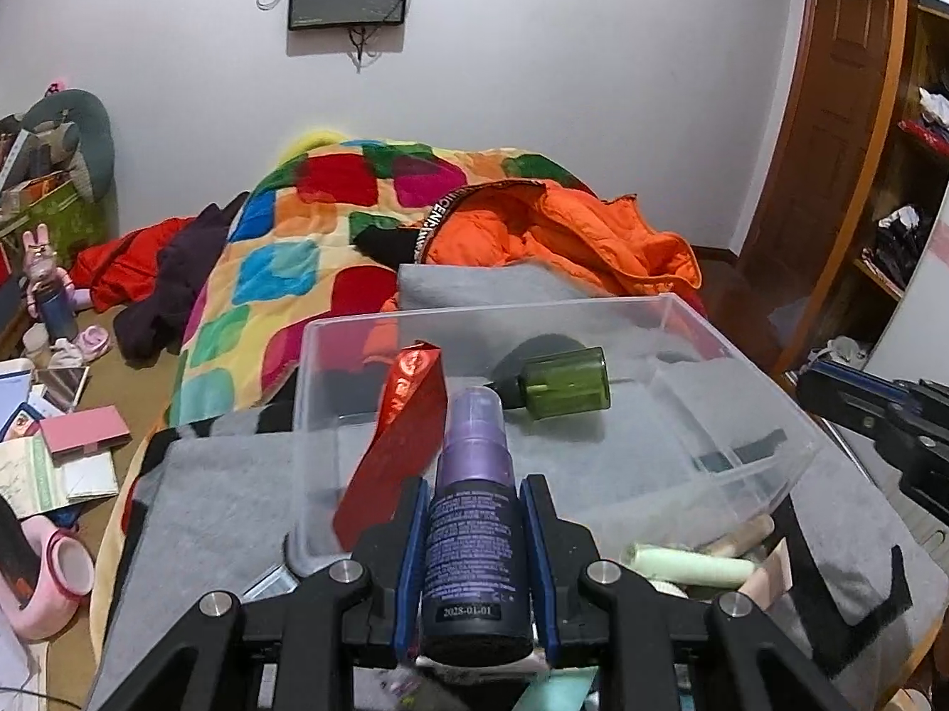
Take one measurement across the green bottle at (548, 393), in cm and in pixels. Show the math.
Real size ≈ 3.9 cm
Endpoints: (543, 356), (552, 416)
Apparent size = √((552 − 543)² + (416 − 356)²) = 61 px
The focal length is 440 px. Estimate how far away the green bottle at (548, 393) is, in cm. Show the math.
Distance from the camera = focal length × real size / apparent size = 440 × 3.9 / 61 = 28.1 cm
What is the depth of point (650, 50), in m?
1.353
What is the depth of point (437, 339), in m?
0.270
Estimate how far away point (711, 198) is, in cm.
194.6
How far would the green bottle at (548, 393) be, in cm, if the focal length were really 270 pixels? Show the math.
Distance from the camera = focal length × real size / apparent size = 270 × 3.9 / 61 = 17.3 cm
